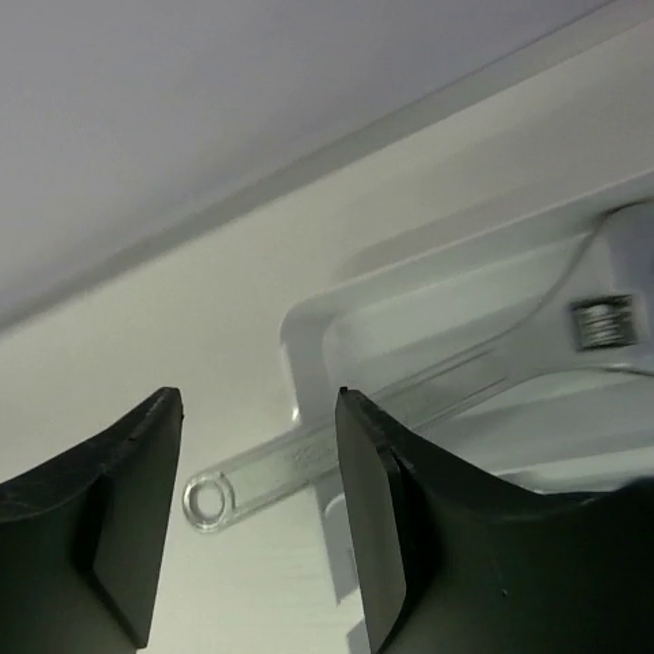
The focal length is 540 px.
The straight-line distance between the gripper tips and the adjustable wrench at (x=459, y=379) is 132 millimeters.
